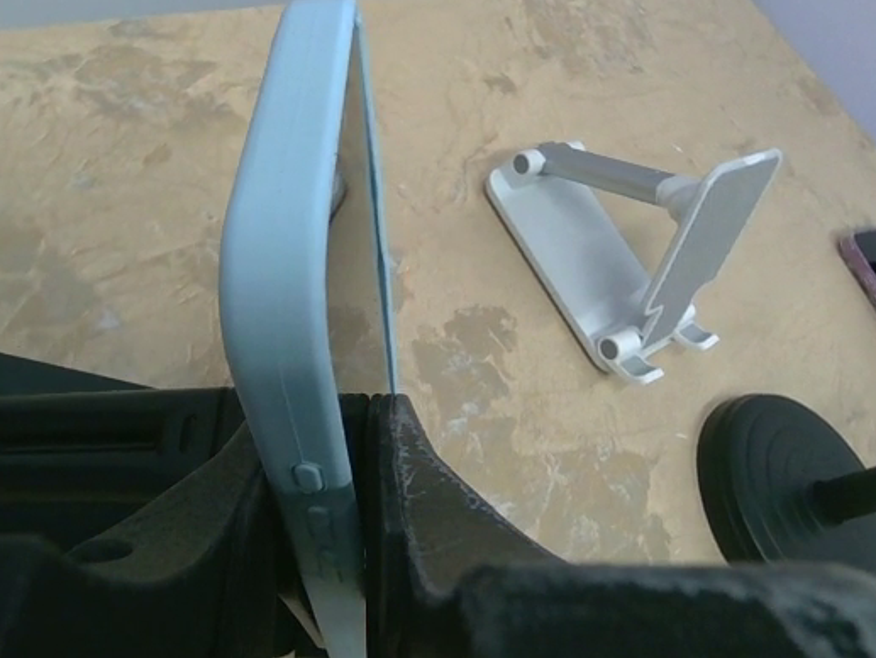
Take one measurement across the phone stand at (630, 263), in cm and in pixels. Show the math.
Actual size ≈ 9.3 cm
Opposite edges: (627, 380), (634, 165)
Size in the image = sqrt((634 - 627)^2 + (380 - 165)^2) = 215 px
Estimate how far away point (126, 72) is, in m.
0.285
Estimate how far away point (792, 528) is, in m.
0.309
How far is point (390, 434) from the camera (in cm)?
11.7
